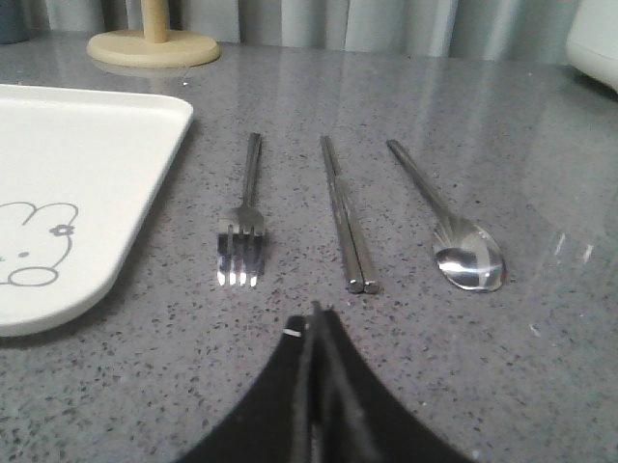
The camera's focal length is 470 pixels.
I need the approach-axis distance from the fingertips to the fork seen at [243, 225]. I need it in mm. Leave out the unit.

132

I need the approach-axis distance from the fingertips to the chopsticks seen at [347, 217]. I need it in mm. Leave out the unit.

160

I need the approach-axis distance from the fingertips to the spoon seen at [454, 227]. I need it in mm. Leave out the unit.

161

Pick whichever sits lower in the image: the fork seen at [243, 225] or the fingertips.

the fingertips

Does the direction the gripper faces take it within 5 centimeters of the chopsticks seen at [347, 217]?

yes

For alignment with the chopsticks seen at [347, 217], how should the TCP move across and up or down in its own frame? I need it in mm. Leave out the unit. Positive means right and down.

[20, 24]

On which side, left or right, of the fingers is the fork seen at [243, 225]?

left

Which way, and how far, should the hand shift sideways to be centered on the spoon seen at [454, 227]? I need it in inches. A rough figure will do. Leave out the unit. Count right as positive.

3

